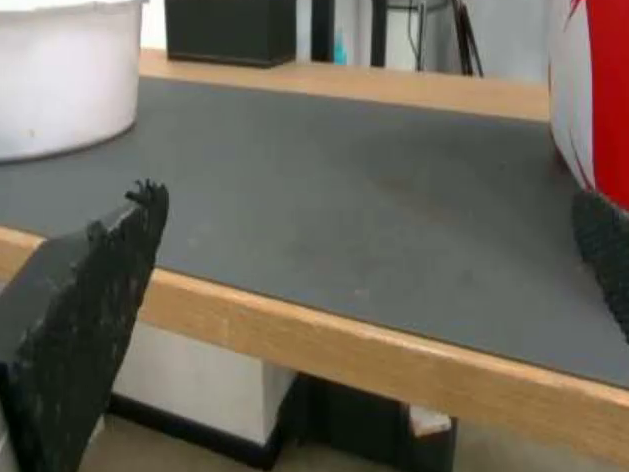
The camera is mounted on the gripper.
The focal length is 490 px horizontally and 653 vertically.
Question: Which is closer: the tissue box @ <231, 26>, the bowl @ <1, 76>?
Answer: The bowl.

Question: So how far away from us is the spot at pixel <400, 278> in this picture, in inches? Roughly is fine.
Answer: 10 inches.

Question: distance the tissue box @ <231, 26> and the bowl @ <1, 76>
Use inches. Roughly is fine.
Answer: 19 inches.

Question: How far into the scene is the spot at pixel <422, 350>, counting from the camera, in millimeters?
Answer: 208 millimeters.

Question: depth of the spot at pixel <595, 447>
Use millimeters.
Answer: 189 millimeters.

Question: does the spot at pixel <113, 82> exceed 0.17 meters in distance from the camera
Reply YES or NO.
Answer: YES.

